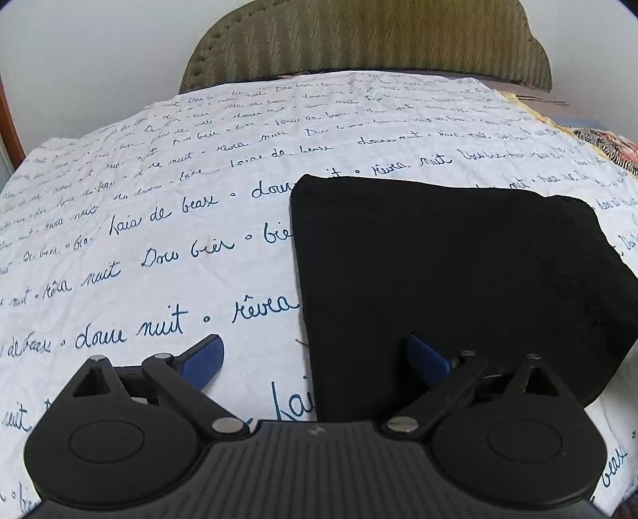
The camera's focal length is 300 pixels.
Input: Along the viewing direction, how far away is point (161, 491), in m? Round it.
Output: ~0.04 meters.
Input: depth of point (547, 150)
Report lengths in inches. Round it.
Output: ~14 inches.
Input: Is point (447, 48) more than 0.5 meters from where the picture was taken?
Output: Yes.
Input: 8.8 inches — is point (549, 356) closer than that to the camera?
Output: Yes.
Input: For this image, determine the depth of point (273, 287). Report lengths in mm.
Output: ~192 millimeters.
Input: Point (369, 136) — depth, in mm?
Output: ~352 millimeters.
